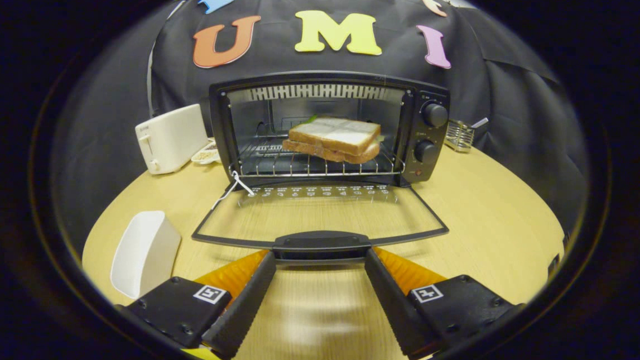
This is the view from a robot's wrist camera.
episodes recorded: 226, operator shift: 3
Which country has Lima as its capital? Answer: Peru
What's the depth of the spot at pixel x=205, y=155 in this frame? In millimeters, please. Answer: ~381 millimeters
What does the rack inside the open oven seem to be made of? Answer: The rack seems to be made of metal wire.
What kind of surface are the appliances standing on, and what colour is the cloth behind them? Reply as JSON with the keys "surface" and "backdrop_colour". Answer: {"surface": "wooden table", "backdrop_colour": "black"}
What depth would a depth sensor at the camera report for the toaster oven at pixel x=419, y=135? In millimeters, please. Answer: ~217 millimeters
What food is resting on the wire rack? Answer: A sandwich
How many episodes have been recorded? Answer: 226 episodes
